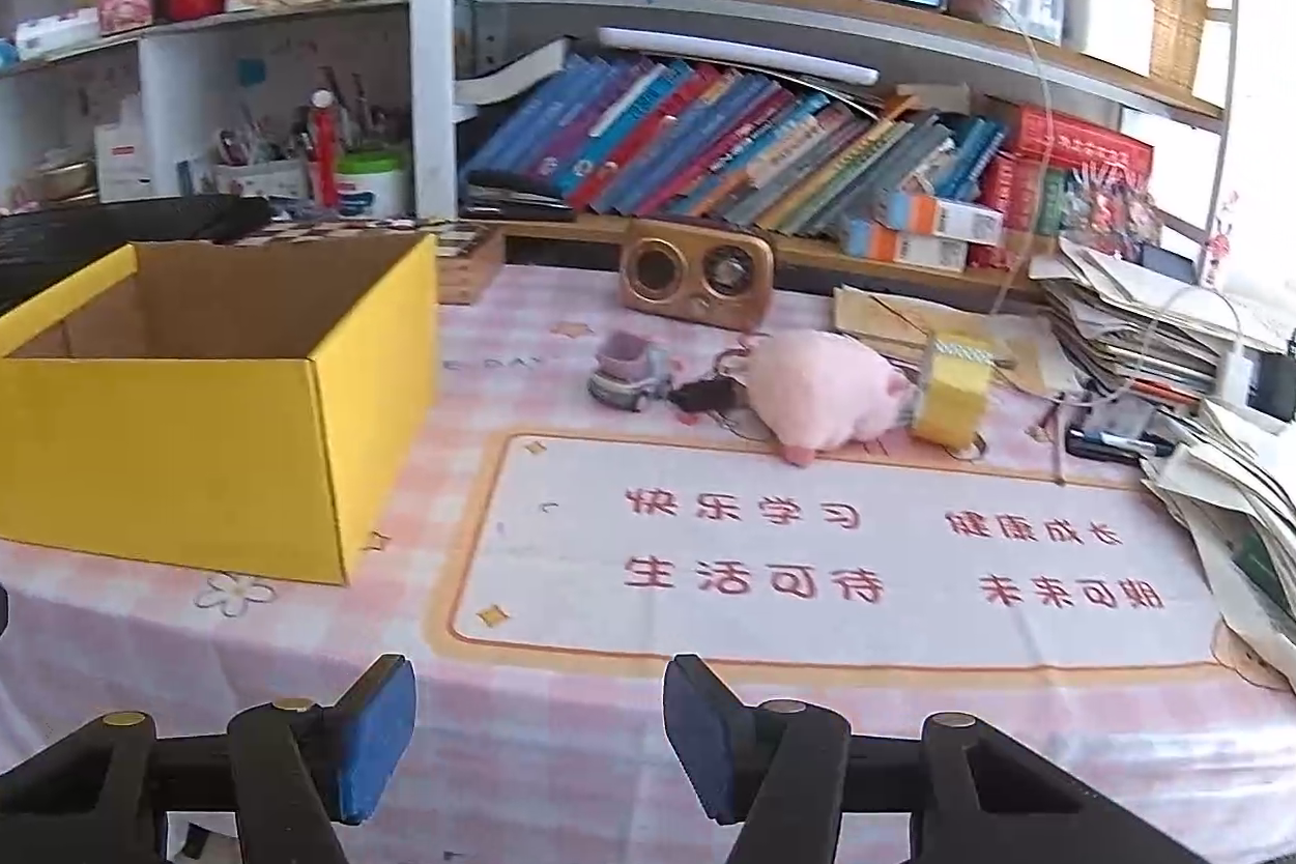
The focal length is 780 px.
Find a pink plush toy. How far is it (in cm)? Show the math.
Pixel: (824, 394)
Edge pixels: (806, 328), (847, 445)
Apparent span = sqrt((847 - 806)^2 + (445 - 328)^2) = 124 px
Physical span ≈ 7.9 cm
Distance = focal length * physical span / apparent span = 780 * 7.9 / 124 = 49.7 cm
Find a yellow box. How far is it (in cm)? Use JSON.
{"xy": [201, 422], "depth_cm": 32.2}
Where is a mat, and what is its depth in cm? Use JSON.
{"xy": [824, 554], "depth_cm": 39.7}
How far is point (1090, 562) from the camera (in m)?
0.386
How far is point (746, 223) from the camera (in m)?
0.845
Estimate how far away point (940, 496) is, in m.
0.446
